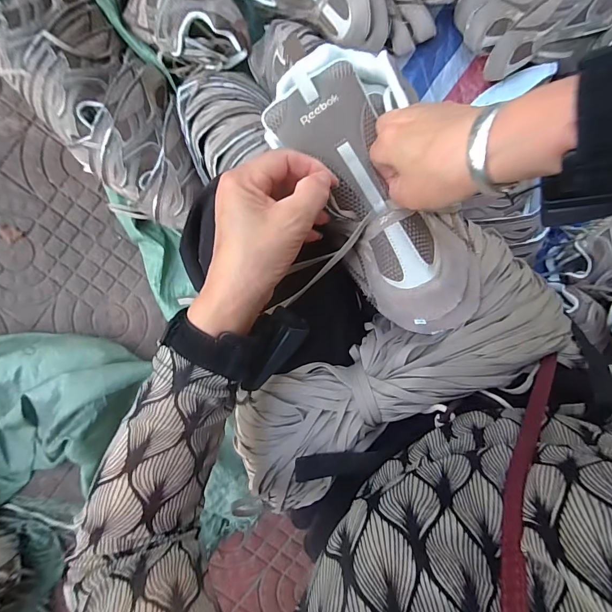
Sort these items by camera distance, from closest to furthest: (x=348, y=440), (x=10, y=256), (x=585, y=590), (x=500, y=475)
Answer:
(x=585, y=590)
(x=500, y=475)
(x=348, y=440)
(x=10, y=256)

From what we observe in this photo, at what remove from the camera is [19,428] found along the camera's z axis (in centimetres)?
87.0

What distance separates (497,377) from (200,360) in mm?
244

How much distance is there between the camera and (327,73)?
273mm

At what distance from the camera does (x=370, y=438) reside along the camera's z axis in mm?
323

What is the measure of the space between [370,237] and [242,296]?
13.5 cm

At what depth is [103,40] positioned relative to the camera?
682 mm

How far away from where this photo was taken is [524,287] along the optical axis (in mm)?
341

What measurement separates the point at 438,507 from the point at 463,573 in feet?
0.10

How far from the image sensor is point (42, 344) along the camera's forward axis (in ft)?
2.72

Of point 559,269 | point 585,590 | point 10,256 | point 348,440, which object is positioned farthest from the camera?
point 10,256

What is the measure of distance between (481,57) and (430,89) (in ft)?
0.44

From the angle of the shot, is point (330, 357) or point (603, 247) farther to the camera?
point (603, 247)

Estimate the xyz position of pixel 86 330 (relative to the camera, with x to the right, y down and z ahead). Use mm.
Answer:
(-501, 55, 868)

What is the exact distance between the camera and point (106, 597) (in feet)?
0.75

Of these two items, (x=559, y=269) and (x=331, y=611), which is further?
(x=559, y=269)

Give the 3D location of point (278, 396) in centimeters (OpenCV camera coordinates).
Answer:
(-2.4, 8.2, 33.6)

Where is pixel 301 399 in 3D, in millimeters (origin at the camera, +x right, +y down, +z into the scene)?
(-3, 82, 325)

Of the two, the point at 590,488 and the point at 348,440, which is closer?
the point at 590,488

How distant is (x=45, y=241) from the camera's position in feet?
2.78

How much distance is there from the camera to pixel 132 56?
702 mm

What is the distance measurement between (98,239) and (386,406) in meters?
0.79

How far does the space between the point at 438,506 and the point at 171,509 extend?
0.18 meters
